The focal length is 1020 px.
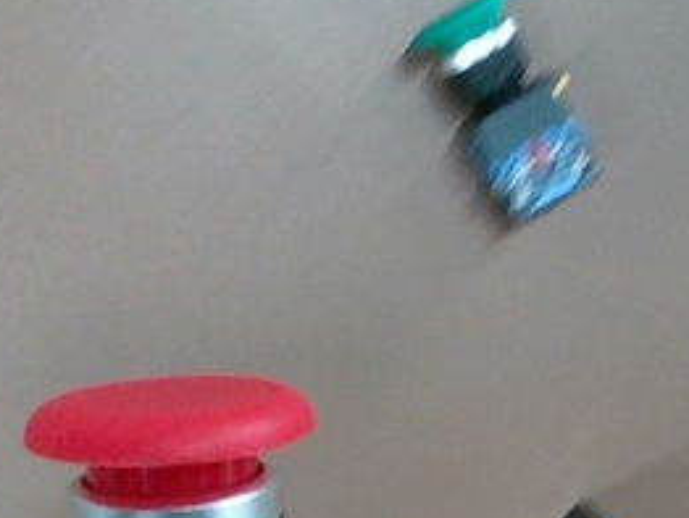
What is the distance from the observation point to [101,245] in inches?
15.35

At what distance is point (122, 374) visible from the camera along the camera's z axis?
0.395m

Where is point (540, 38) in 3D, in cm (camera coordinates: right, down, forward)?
(7.3, -8.2, 40.1)

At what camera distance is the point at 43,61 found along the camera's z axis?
382 mm

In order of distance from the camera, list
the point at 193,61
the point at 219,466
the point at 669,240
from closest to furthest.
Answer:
the point at 219,466 → the point at 193,61 → the point at 669,240

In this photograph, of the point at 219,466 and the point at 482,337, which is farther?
the point at 482,337

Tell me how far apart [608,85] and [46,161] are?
0.216 metres

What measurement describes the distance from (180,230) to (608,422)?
7.42 inches

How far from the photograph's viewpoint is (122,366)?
1.294ft

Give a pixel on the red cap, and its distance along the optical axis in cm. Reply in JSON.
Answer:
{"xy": [172, 424], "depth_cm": 12.6}

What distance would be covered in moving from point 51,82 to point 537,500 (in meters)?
0.254

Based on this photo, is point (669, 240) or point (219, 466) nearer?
point (219, 466)

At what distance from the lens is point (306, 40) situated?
0.391 metres

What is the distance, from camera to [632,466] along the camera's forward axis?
16.54 inches

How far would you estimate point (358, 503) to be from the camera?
40.9 centimetres

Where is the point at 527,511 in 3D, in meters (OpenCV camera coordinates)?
(0.075, 0.104, 0.417)

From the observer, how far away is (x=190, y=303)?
0.395 metres

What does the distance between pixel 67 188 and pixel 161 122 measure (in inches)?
1.73
